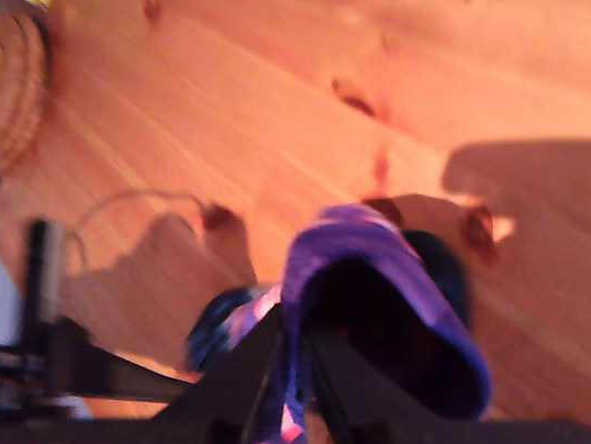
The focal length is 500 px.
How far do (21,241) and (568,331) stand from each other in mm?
506

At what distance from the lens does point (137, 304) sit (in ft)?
1.344

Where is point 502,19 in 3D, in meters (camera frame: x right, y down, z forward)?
(0.114, -0.112, 0.277)

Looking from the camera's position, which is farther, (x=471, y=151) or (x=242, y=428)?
(x=471, y=151)

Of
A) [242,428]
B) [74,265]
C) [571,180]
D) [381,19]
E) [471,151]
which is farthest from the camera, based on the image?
[74,265]

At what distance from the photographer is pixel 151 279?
40.6 cm

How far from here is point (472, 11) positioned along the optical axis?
0.942ft

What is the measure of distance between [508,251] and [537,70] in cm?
9.5

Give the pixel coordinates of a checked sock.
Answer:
(386, 277)

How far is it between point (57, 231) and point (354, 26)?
22.4 centimetres

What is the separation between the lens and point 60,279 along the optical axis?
9.00 inches

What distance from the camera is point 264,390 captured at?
9.1 centimetres

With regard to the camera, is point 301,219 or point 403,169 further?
point 301,219

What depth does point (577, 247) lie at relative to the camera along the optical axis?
0.798 feet

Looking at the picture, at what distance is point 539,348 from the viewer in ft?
0.807

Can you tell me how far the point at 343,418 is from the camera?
0.080 m

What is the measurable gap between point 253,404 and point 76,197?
0.452 m

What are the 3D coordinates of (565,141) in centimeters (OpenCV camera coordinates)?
(13.4, -4.0, 25.2)
